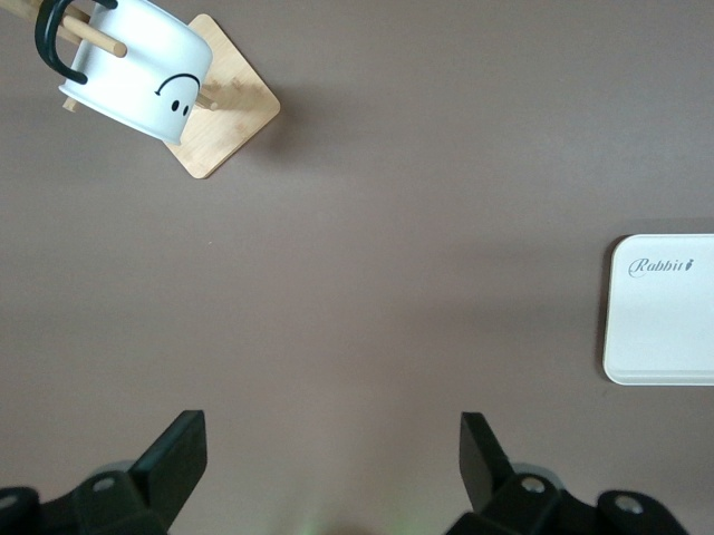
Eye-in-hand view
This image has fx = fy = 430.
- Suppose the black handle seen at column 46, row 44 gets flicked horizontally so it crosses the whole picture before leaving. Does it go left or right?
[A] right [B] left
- A
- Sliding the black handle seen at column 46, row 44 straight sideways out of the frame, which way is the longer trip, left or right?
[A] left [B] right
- B
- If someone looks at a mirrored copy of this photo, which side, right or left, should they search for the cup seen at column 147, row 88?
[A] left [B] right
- B
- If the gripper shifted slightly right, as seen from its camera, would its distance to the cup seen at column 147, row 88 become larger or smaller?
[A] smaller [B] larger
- B
